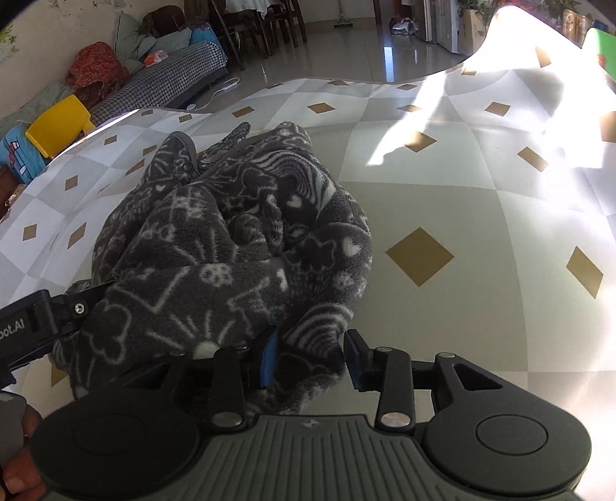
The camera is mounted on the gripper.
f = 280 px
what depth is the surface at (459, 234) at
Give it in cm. 23.0 cm
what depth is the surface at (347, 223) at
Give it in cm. 13.7 cm
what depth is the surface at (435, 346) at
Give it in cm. 17.9 cm
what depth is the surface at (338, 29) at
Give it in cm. 298.3 cm
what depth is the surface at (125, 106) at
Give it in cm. 98.8 cm
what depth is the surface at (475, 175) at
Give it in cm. 27.1 cm
